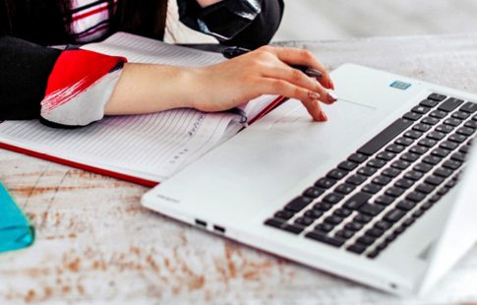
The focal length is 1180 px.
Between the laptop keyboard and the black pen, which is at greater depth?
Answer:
black pen
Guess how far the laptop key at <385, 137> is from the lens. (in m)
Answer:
1.29
